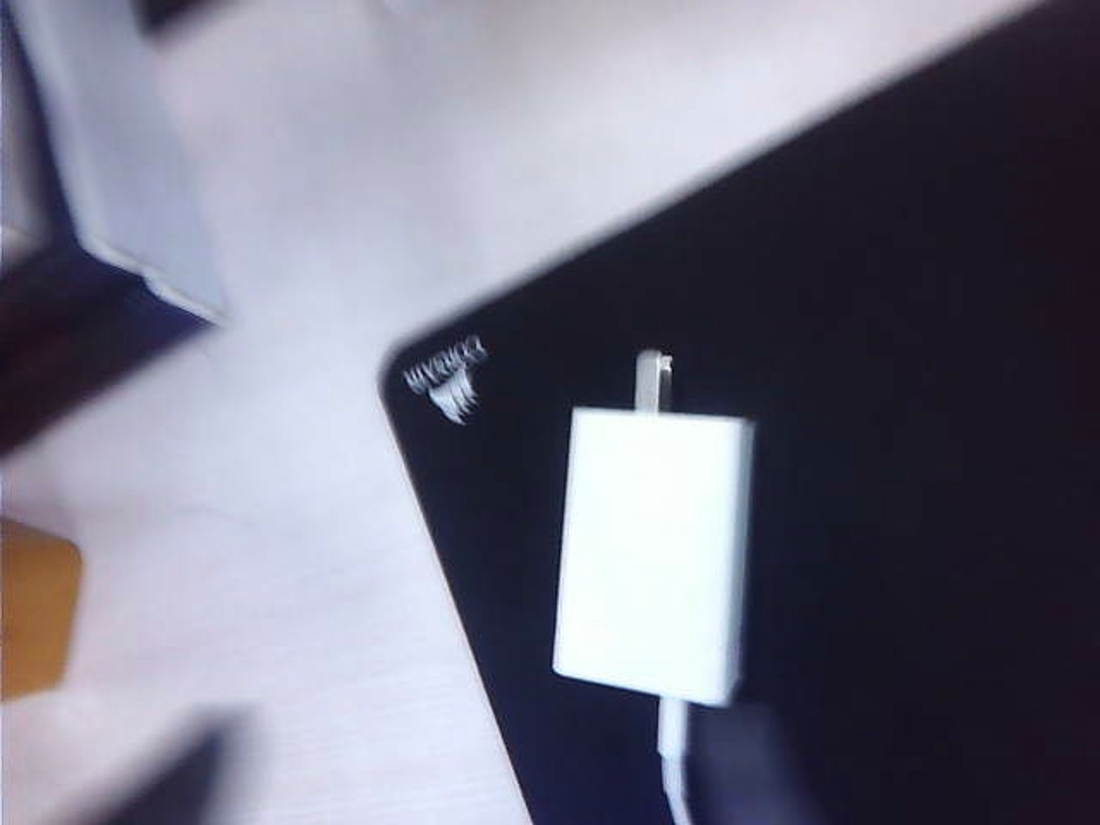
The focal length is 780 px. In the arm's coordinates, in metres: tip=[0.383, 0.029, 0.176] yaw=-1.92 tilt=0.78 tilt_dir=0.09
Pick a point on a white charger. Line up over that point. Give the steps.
White charger: at (655, 531)
Going straight down, the gripper lands at: (696, 618)
Gap right in the image ≈ -0.010 m
Gap up in the image ≈ 0.021 m
Image right, in the arm's axes = (cos(yaw), sin(yaw)) = (cos(-1.92), sin(-1.92)) = (-0.342, -0.940)
Image up, in the arm's axes = (-sin(yaw), cos(yaw)) = (0.940, -0.342)
Move = gap right × image right + gap up × image up = -0.010 × (-0.342, -0.940) + 0.021 × (0.940, -0.342) = (0.023, 0.002) m
New position = tip + move = (0.383, 0.029) + (0.023, 0.002) = (0.406, 0.031) m
Distance to move = √(0.023² + 0.002²) = 0.023 m
Lined up to begin with (within 0.02 m)? 0.023 ≥ 0.02, so no
